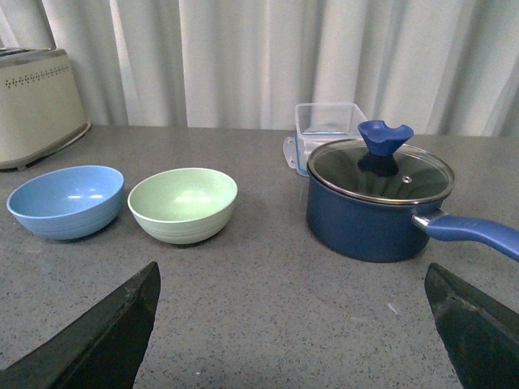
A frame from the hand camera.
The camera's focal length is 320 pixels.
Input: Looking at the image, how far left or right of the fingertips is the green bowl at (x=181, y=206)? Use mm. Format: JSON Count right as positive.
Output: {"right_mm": -121}
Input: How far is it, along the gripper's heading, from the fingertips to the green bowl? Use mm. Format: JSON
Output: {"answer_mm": 315}
